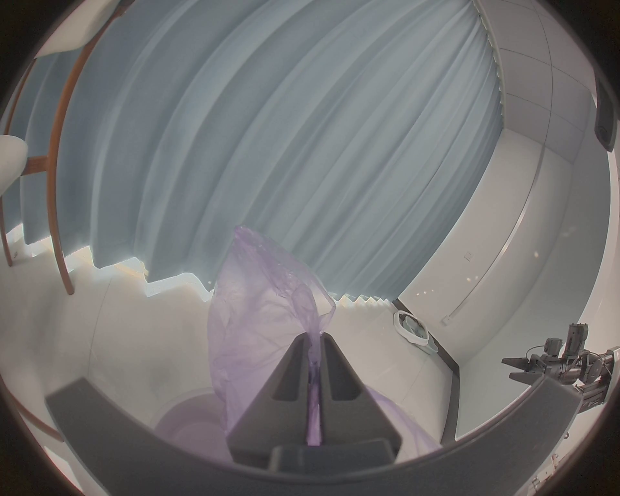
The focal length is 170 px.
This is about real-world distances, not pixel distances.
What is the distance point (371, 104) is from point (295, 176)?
37.3cm

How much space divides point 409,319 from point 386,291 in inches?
16.72

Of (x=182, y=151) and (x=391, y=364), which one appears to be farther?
(x=391, y=364)

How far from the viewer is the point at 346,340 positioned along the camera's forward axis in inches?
34.11

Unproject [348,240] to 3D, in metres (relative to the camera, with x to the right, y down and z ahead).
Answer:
(0.190, -0.044, 0.805)

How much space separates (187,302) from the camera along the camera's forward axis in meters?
0.509

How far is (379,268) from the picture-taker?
3.393 ft

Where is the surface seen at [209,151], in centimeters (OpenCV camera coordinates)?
(-24.9, -24.1, 33.7)

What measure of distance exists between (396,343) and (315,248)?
0.992 m

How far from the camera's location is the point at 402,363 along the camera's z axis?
2.849ft

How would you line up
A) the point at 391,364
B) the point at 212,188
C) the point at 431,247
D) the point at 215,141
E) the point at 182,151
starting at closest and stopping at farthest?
the point at 182,151
the point at 215,141
the point at 212,188
the point at 391,364
the point at 431,247

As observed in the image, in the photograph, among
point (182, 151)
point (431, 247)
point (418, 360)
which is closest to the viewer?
point (182, 151)

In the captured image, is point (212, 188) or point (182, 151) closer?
point (182, 151)

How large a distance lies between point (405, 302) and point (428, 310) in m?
0.264

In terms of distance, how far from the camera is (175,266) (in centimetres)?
49.2

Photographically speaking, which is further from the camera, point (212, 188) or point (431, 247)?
point (431, 247)

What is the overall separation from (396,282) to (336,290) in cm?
68.3

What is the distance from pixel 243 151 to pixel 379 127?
0.482m

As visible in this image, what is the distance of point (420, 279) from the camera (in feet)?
5.111

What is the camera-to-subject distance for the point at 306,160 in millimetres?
507

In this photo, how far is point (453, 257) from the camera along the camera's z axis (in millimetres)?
1372

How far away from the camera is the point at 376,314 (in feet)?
4.207

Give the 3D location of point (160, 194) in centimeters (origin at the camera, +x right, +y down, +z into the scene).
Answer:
(-34.9, -12.9, 29.9)
